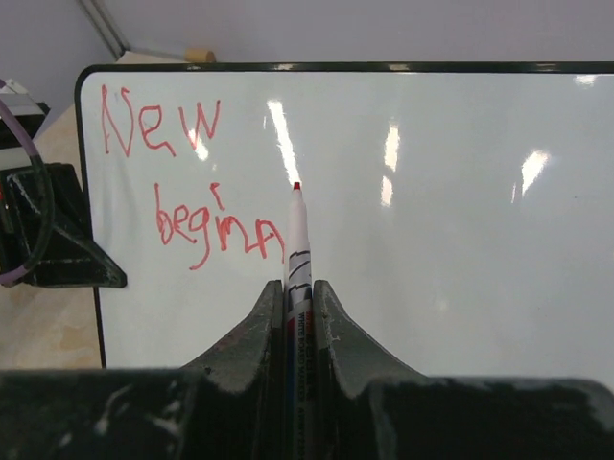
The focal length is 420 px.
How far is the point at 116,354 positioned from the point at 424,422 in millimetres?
398

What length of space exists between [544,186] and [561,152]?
0.059 ft

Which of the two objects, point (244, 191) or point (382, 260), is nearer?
point (382, 260)

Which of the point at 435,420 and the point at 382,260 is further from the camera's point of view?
the point at 382,260

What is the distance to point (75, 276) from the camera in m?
0.350

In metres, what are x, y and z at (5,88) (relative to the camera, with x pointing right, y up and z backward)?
(-0.233, 0.109, -0.322)

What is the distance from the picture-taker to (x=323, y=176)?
25.5 cm

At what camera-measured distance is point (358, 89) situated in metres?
0.235

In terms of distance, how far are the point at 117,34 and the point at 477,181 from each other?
2.684 feet

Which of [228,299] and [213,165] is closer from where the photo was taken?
[213,165]

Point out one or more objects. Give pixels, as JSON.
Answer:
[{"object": "red-tipped whiteboard marker", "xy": [296, 239]}]

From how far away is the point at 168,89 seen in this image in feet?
0.941

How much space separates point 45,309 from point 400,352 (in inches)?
16.72

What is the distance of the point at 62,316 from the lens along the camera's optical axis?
472mm

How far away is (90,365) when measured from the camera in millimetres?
432

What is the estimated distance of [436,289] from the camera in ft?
0.793

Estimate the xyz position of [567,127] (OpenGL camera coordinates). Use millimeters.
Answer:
(127, 50, -199)

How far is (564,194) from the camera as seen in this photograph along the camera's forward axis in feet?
0.673
